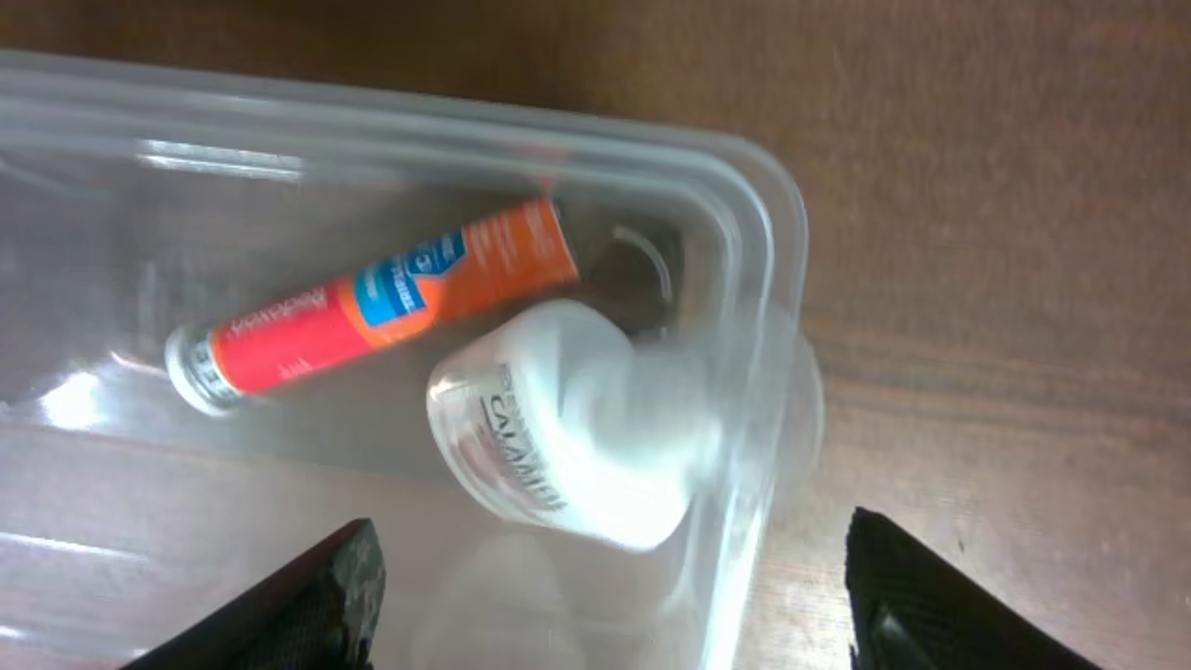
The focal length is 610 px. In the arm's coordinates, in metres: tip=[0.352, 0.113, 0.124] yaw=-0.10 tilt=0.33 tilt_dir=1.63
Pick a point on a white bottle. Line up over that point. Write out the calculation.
White bottle: at (577, 425)
Where the gripper would land: (605, 433)
Error right in the picture ≈ -0.007 m
Error up in the picture ≈ 0.003 m
Picture right, in the arm's axes = (cos(yaw), sin(yaw)) = (cos(-0.10), sin(-0.10)) = (0.995, -0.100)
Picture up, in the arm's axes = (-sin(yaw), cos(yaw)) = (0.100, 0.995)
Move = error right × picture right + error up × picture up = -0.007 × (0.995, -0.100) + 0.003 × (0.100, 0.995) = (-0.007, 0.004) m
New position = tip + move = (0.352, 0.113) + (-0.007, 0.004) = (0.345, 0.117) m
Distance to move = √((-0.007)² + 0.004²) = 0.008 m
Lined up before moving (within 0.02 m)? 0.008 < 0.02, so yes
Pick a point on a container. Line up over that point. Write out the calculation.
Container: at (205, 188)
Where the gripper would land: (605, 433)
Error right in the picture ≈ -0.156 m
Error up in the picture ≈ 0.076 m
Picture right, in the arm's axes = (cos(yaw), sin(yaw)) = (cos(-0.10), sin(-0.10)) = (0.995, -0.100)
Picture up, in the arm's axes = (-sin(yaw), cos(yaw)) = (0.100, 0.995)
Move = error right × picture right + error up × picture up = -0.156 × (0.995, -0.100) + 0.076 × (0.100, 0.995) = (-0.148, 0.091) m
New position = tip + move = (0.352, 0.113) + (-0.148, 0.091) = (0.204, 0.204) m
Distance to move = √((-0.148)² + 0.091²) = 0.174 m
Lined up before moving (within 0.02 m)? 0.174 ≥ 0.02, so no
